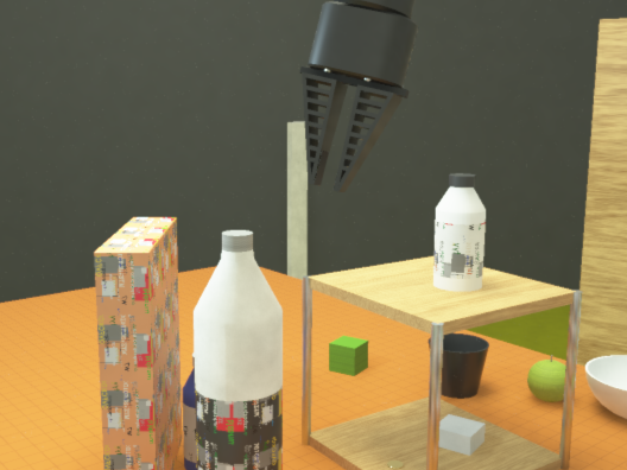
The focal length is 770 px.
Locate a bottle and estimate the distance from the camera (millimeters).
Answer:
(239, 387), 739 millimeters

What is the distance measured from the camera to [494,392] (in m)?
1.167

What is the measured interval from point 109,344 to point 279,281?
1.045 meters

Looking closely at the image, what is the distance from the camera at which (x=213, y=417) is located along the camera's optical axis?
0.750 m

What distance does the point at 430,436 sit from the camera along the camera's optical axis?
2.587ft

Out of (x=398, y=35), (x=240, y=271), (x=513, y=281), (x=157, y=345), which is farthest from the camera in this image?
(x=513, y=281)

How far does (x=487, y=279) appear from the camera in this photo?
0.948 metres

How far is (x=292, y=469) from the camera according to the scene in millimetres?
929

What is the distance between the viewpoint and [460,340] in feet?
3.935

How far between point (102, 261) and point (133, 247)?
3.5 centimetres

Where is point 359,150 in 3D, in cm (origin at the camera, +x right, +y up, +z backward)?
(3.7, 6.8, -61.7)

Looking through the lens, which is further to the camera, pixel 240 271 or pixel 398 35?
pixel 240 271

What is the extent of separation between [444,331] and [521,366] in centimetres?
55.5

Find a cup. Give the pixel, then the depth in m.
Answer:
(462,364), 1.122 m

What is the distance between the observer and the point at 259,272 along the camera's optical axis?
2.482ft

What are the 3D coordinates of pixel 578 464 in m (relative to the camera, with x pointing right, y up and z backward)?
(0.324, -0.281, -0.946)

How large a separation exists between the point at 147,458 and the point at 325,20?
1.565 ft

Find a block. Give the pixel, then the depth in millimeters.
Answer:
(461, 434), 940 millimeters

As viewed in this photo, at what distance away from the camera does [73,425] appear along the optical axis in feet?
3.424

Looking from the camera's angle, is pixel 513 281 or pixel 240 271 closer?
pixel 240 271
